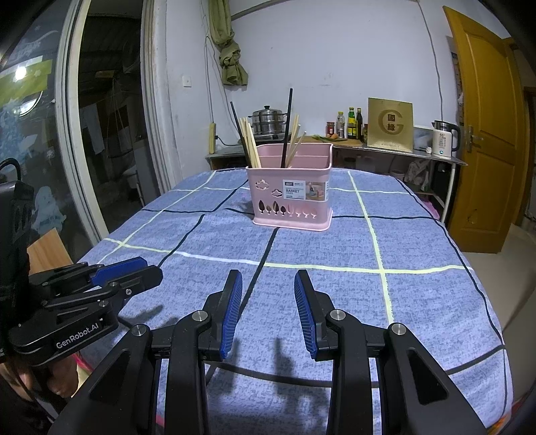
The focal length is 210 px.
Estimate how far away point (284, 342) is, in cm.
17.9
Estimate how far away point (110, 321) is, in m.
0.086
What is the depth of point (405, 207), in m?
0.388
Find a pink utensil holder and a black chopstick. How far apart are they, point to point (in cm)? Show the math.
Pink utensil holder: pixel (306, 180), depth ≈ 32.2 cm
Black chopstick: pixel (283, 162), depth ≈ 32.3 cm
Offset across the image ≈ 4.6 cm
Depth offset = 32.3 - 32.2 = 0.1 cm
Distance = √(offset across the image² + depth offset²) = √(4.6² + 0.1²) = 4.6 cm
